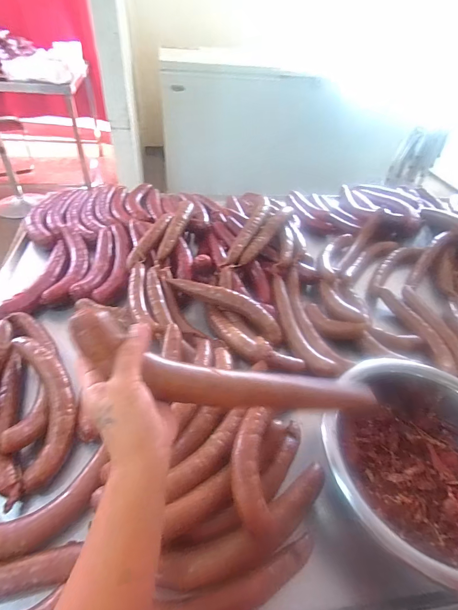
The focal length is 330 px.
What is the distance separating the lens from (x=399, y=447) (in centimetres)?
50.9

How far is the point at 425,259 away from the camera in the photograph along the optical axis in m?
0.916

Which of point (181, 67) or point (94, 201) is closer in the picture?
point (94, 201)

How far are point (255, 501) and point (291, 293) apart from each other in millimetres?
473

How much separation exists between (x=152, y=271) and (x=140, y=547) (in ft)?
1.803

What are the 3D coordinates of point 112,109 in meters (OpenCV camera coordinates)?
(-0.591, -0.994, 1.674)

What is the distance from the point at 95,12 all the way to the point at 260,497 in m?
1.903

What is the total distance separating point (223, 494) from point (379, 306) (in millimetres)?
612

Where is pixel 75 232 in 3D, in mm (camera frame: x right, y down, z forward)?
(-404, -192, 868)

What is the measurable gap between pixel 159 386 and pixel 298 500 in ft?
0.987

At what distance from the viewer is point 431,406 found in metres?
0.569

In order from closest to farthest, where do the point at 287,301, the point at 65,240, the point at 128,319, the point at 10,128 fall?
the point at 128,319, the point at 287,301, the point at 65,240, the point at 10,128

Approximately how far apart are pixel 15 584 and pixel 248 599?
0.264 meters

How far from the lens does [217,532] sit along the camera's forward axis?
1.340 feet

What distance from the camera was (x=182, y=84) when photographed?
2.344 metres

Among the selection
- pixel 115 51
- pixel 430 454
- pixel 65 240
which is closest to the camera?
pixel 430 454

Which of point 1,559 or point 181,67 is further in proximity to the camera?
point 181,67

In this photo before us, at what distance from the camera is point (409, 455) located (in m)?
0.500

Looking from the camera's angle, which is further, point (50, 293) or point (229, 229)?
point (229, 229)

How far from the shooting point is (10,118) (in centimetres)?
209.5

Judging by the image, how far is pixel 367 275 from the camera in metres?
0.891

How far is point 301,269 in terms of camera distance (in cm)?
84.4

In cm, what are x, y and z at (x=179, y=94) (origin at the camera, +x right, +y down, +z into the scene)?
(-36.0, -153.3, 239.0)
